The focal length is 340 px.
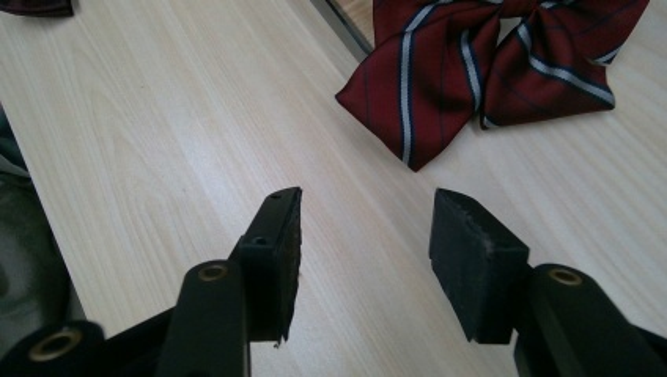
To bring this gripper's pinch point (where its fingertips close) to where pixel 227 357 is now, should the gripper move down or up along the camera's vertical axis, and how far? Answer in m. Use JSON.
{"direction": "down", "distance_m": 0.018}

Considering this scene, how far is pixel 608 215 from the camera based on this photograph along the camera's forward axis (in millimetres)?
174

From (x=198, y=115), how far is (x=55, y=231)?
0.124 meters

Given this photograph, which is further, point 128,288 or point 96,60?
point 96,60

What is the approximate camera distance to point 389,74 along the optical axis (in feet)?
0.559

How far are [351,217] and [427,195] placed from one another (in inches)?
1.73

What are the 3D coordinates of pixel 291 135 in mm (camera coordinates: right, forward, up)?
(-25, 209, 32)

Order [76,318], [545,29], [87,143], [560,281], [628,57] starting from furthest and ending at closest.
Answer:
[76,318] → [87,143] → [628,57] → [545,29] → [560,281]

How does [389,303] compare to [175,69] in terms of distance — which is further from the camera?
[175,69]

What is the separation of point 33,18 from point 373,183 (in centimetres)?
28.8

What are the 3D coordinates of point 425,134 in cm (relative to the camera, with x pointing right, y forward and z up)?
(4.8, 17.8, 2.8)

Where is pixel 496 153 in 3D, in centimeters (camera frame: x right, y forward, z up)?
(9.0, 18.7, 1.9)

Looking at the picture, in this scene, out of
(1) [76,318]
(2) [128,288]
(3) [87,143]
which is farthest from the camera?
(1) [76,318]

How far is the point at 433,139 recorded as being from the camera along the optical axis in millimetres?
179

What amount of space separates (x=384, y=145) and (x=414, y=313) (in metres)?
0.094

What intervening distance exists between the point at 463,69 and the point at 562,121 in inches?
2.53

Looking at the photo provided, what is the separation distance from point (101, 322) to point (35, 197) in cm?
17.7

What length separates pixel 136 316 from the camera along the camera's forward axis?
0.679 ft

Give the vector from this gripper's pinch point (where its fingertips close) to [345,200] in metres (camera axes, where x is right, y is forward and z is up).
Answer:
(-0.002, 0.085, 0.000)

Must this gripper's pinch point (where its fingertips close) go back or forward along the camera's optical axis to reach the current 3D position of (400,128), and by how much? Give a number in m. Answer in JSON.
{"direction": "forward", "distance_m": 0.065}

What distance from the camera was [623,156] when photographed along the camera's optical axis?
17.6 centimetres

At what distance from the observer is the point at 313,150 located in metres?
0.205

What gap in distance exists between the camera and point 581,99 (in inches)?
6.73

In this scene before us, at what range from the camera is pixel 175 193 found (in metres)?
0.216

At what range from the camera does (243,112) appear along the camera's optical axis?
0.711 feet

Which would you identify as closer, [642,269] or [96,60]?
[642,269]

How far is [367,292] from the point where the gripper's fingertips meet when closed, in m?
0.091
